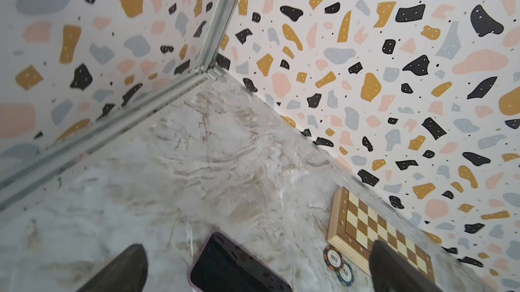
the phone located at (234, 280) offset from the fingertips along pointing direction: 11.9 centimetres
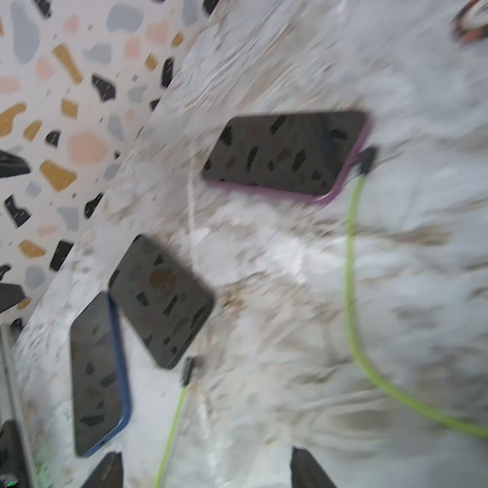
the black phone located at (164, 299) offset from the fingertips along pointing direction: 18.8 centimetres
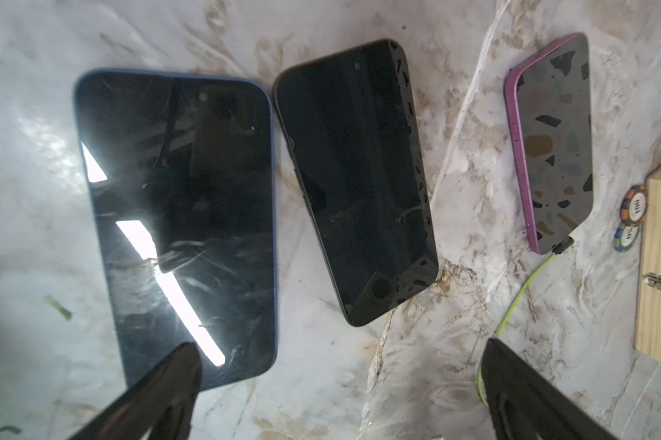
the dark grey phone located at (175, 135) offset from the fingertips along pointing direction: 5.4 centimetres
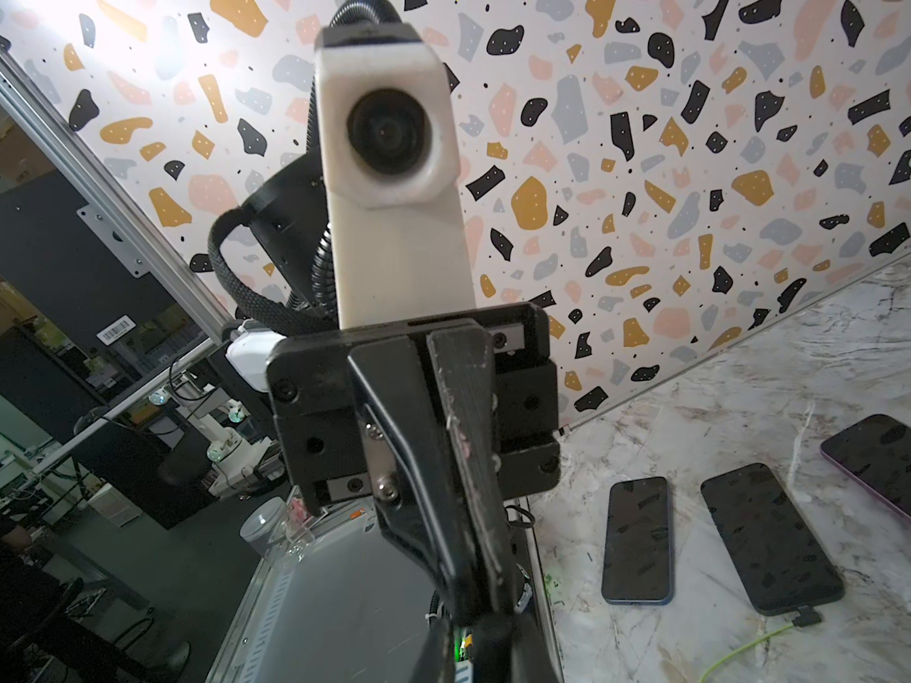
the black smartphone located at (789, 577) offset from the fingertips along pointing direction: 21.4 centimetres
